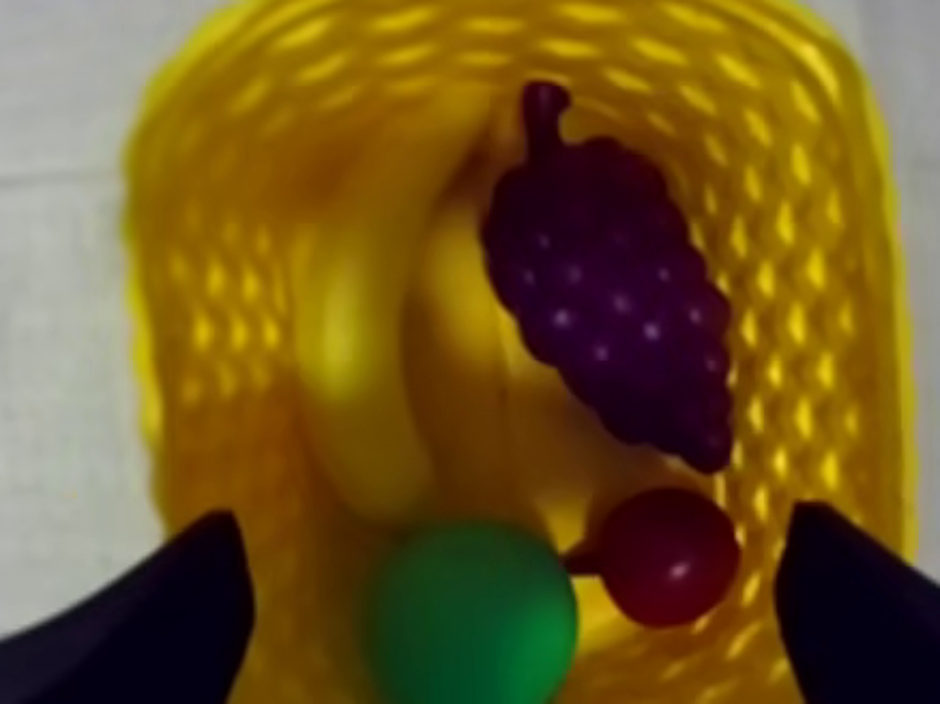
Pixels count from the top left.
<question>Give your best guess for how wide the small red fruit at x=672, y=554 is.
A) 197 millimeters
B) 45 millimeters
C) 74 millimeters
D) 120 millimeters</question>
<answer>B)</answer>
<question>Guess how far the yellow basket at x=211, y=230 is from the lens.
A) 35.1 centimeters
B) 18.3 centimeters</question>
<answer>B)</answer>
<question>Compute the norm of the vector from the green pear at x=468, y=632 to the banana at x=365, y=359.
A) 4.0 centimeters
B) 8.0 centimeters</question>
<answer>B)</answer>
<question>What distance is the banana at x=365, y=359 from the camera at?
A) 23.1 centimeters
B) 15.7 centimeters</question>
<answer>A)</answer>
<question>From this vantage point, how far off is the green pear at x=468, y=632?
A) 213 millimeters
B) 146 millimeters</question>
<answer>A)</answer>
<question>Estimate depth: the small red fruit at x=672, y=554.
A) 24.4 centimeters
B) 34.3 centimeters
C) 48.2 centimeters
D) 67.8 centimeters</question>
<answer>A)</answer>
